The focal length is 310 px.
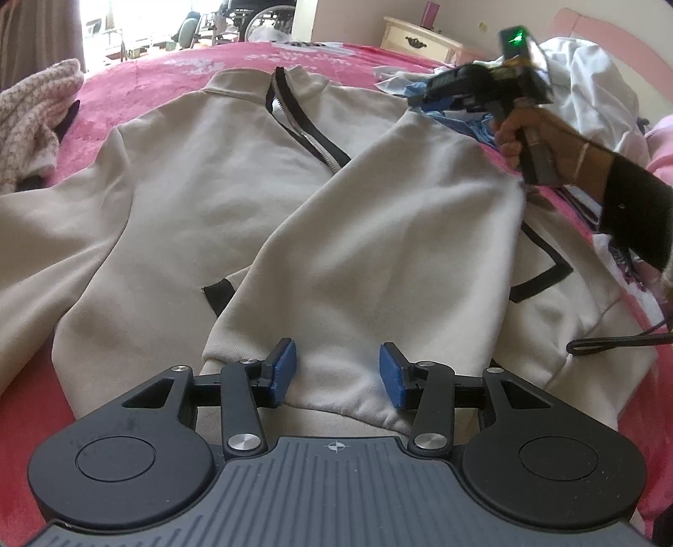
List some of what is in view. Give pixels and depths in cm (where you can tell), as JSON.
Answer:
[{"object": "pink bedspread", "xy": [160, 80], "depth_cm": 37.3}, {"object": "black cable", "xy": [610, 343]}, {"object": "pink-and-white knit garment", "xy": [30, 110]}, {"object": "beige zip jacket", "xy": [219, 177], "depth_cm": 22.5}]

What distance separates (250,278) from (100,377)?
0.09m

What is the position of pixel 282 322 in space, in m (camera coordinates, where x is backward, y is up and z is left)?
(-0.158, -0.023, 0.028)

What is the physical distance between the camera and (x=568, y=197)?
37.0 cm

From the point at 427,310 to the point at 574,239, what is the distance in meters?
0.24

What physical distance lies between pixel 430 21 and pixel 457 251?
1627mm

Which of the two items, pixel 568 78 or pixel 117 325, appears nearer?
pixel 117 325

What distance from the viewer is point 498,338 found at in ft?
0.58

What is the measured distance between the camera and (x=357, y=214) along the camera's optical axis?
0.21 m

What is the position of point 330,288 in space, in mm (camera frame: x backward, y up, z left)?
(-174, -6, 4)

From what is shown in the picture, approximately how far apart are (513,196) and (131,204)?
34.7 cm

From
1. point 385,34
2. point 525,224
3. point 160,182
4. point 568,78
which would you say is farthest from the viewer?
point 385,34

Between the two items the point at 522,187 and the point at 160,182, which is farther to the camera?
the point at 522,187

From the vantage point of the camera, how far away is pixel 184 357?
0.14m

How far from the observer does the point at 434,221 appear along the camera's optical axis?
22.6 cm

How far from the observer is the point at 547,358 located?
16.6 centimetres

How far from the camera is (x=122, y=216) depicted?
0.604 feet

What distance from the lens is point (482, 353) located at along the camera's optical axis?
0.486 ft
